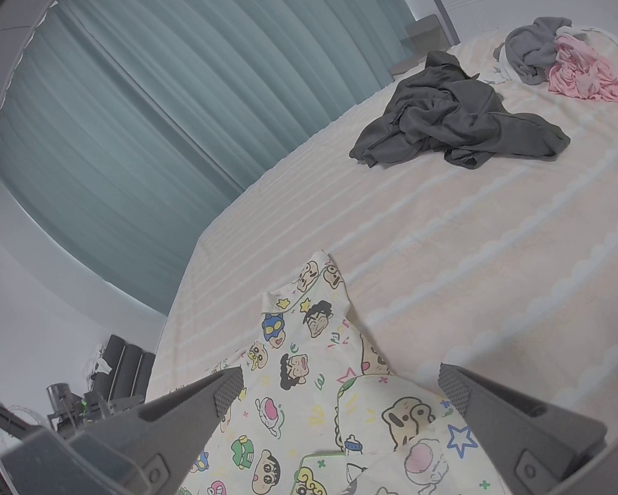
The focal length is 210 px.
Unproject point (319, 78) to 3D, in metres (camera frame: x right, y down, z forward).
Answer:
(0.036, -1.068, 1.149)

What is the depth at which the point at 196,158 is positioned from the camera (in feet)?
4.340

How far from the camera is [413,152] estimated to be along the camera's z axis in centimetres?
35.4

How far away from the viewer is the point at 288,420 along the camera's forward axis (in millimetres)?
203

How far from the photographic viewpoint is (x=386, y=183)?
0.372 meters

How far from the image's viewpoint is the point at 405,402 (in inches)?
5.23

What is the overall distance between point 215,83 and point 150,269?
1.643m

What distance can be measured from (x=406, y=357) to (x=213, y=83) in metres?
1.576

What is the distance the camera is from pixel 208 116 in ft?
3.866

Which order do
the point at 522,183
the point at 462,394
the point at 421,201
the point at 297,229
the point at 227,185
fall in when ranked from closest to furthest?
the point at 462,394 → the point at 522,183 → the point at 421,201 → the point at 297,229 → the point at 227,185

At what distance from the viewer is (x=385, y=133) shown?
1.279ft

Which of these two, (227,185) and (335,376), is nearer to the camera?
(335,376)

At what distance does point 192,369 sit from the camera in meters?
0.414

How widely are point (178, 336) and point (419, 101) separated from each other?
0.836m

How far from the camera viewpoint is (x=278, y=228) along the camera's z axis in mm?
555

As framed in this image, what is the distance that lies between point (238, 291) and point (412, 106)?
0.517 m

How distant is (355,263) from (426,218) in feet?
0.391

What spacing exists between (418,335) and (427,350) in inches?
0.72

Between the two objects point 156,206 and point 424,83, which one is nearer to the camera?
point 424,83

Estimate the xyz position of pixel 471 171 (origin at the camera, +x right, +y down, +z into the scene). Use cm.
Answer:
(23.8, -11.8, 25.3)

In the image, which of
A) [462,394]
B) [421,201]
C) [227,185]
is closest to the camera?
[462,394]

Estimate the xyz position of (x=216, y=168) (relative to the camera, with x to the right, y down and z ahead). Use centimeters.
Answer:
(-64.0, -54.0, 138.2)

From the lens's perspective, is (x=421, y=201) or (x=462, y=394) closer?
(x=462, y=394)
